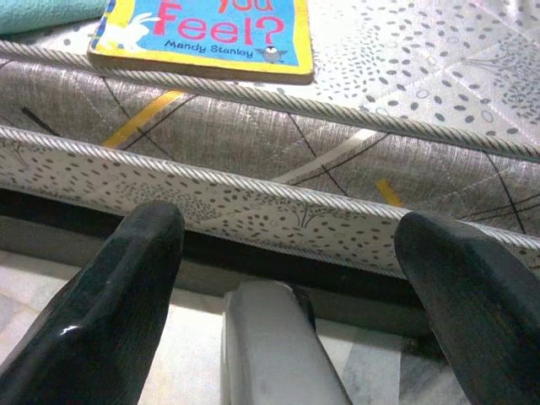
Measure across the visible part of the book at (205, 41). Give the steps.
Real size ≈ 17.5 cm
Opposite edges: (91, 41), (310, 41)
Size in pixels = 310 - 91 = 219 px
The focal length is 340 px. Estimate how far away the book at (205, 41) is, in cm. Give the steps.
Distance from the camera = focal length × real size / size in pixels = 340 × 17.5 / 219 = 27.2 cm
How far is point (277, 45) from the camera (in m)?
0.287
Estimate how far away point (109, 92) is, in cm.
27.4
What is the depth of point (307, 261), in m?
0.422
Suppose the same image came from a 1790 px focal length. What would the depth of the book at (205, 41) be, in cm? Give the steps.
Distance from the camera = focal length × real size / size in pixels = 1790 × 17.5 / 219 = 143.0 cm
